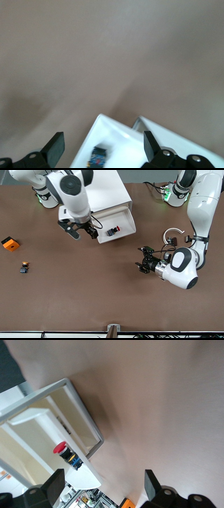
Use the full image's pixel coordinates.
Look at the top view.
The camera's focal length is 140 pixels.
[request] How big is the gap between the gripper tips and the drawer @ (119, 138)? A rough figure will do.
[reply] Roughly 178 mm.
